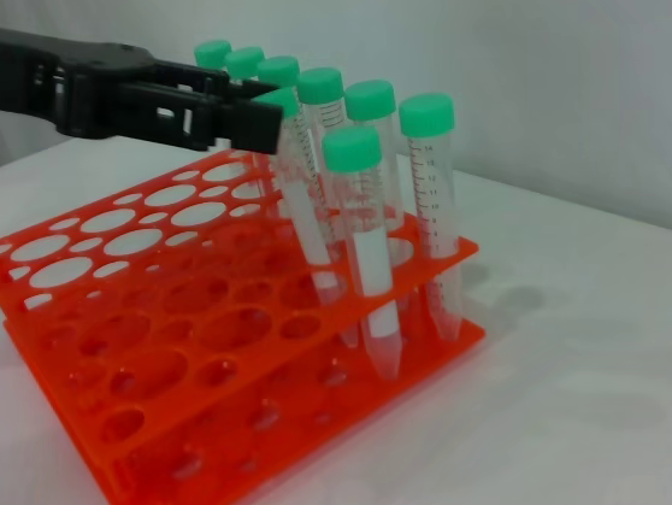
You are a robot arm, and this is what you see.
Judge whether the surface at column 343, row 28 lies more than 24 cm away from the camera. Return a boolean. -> True
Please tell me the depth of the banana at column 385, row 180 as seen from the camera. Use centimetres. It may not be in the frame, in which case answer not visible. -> not visible
